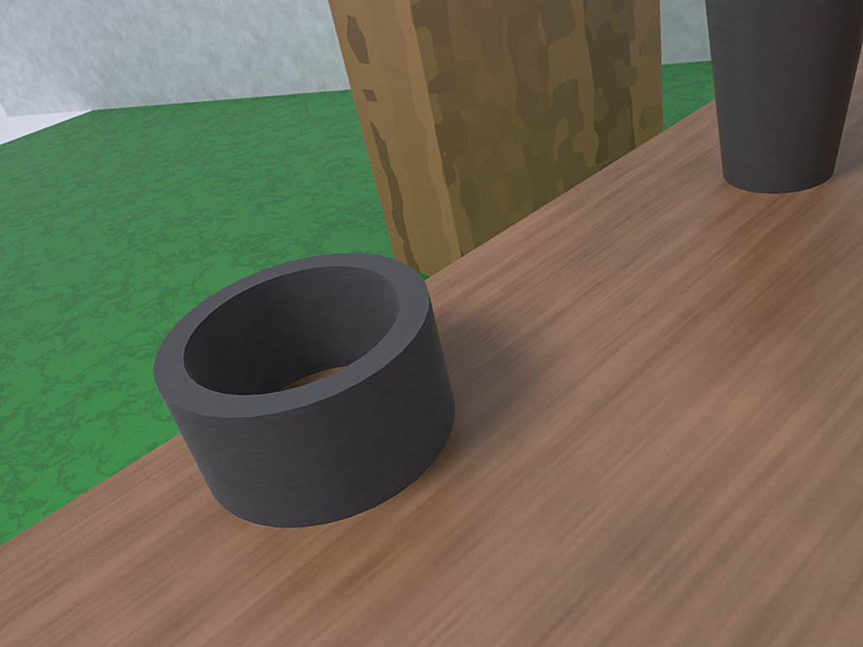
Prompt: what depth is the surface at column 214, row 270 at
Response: That's 2.114 m.

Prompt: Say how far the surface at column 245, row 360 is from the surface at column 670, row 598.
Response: That's roughly 0.176 m.

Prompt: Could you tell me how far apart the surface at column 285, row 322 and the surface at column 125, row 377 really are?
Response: That's roughly 1.576 m.

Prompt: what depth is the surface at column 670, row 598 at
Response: I'd estimate 0.194 m.

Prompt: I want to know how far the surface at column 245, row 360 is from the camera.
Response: Maybe 0.291 m.

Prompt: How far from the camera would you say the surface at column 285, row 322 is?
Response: 0.296 m or so.

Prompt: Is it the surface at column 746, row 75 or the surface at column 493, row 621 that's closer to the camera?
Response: The surface at column 493, row 621 is nearer.

